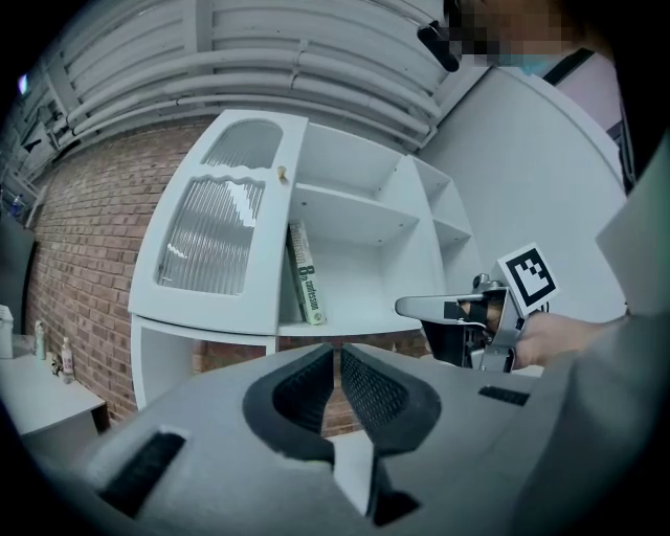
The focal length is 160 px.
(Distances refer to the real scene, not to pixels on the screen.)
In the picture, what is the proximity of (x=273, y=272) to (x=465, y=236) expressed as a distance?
69.2 centimetres

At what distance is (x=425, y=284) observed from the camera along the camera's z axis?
418mm

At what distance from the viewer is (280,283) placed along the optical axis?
26.1cm

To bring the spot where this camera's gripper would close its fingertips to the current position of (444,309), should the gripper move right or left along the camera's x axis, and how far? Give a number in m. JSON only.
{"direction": "right", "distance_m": 0.111}

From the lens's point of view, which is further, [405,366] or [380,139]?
[380,139]

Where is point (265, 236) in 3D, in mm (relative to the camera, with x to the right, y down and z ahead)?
(-125, -56, 269)

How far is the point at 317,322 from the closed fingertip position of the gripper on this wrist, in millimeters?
227

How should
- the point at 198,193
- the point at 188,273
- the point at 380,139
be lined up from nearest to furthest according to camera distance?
the point at 188,273
the point at 198,193
the point at 380,139

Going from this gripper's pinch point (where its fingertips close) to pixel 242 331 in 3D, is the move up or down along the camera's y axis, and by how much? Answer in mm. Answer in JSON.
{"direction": "down", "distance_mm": 47}

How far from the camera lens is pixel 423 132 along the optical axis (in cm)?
85.7

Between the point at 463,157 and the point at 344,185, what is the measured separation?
0.931 metres

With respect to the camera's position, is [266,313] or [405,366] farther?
[266,313]

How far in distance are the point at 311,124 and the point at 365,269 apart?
1.866ft

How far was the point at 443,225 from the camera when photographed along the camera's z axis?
1.539 ft

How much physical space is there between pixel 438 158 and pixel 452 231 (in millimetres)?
987

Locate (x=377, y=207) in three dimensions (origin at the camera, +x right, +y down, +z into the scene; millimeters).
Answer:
(118, -163, 413)

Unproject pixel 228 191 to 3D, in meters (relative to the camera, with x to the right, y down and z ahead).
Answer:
(-0.221, -0.159, 0.276)

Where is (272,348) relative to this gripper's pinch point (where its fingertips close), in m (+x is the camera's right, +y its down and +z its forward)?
(-0.110, 0.081, 0.125)

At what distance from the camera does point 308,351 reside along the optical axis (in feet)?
0.311

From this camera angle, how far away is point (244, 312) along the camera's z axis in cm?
22.5

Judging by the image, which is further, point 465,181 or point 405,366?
point 465,181

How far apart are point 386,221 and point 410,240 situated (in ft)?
0.340

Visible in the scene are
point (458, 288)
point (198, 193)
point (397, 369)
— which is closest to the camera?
point (397, 369)

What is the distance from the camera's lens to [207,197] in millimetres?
259

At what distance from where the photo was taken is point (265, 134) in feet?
1.150

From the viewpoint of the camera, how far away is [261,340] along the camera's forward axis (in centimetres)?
23.1

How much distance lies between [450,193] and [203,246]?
0.908 meters
